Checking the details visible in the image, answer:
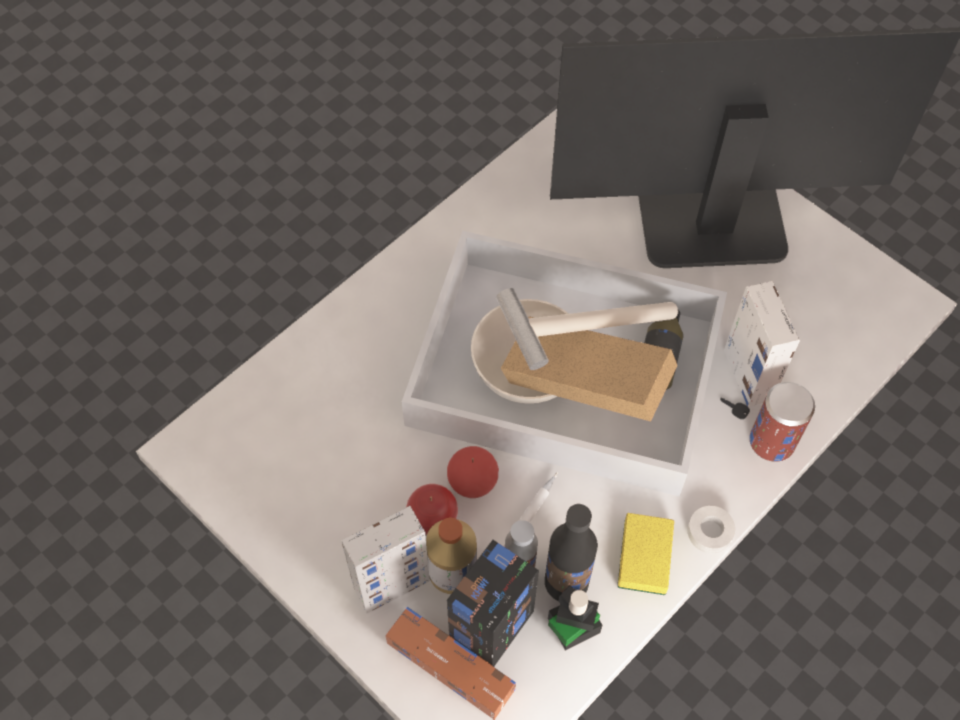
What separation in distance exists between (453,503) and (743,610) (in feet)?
3.61

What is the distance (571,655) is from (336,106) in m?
1.97

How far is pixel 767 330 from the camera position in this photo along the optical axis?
163.0cm

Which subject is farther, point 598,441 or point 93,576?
point 93,576

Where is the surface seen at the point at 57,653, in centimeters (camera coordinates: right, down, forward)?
(-85.3, 59.2, 247.2)

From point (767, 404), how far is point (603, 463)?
0.767ft

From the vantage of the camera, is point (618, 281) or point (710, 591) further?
point (710, 591)

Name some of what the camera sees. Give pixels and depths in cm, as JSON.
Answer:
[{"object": "marker", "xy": [538, 501], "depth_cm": 168.1}]

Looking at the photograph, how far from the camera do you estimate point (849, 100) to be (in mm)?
1692

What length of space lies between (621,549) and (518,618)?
0.648 ft

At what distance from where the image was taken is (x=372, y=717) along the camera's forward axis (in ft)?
7.91

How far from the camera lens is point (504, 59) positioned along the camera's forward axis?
3.26 meters

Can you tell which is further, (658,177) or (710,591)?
(710,591)

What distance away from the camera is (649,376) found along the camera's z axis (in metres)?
1.61

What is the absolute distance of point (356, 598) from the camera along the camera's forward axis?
5.338ft

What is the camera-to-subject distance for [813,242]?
191.2 centimetres

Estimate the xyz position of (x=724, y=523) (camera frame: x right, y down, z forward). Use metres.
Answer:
(0.331, 0.222, 1.660)

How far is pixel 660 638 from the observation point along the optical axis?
248.9 centimetres
